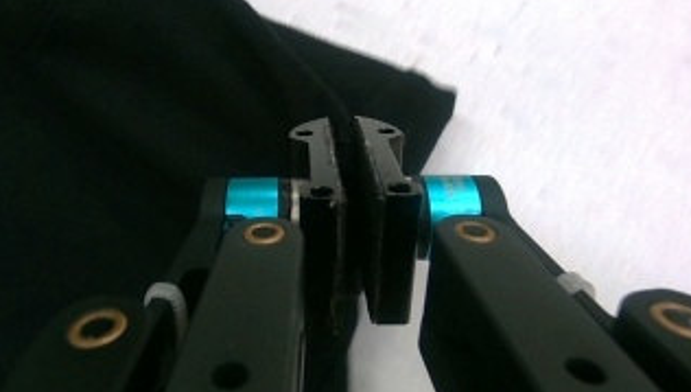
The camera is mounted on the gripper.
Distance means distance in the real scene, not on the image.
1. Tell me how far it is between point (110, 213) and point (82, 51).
7.0 cm
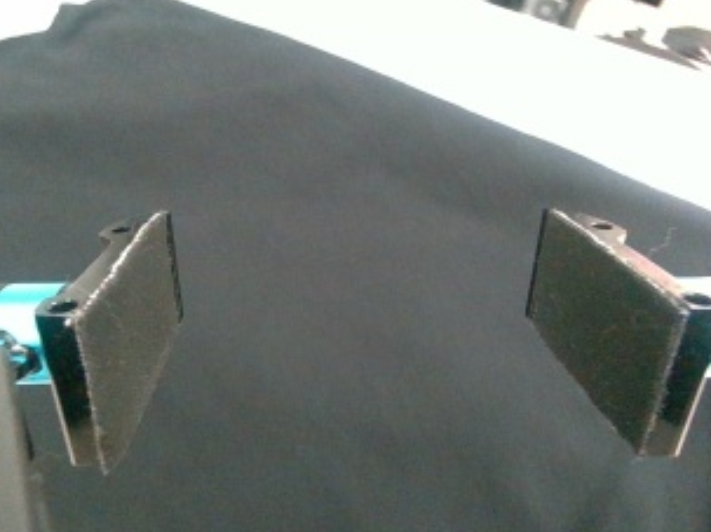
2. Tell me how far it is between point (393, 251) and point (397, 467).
10.3 cm
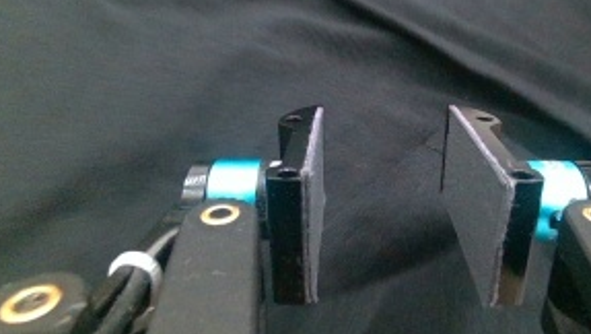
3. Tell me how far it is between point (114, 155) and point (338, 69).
7.0 cm
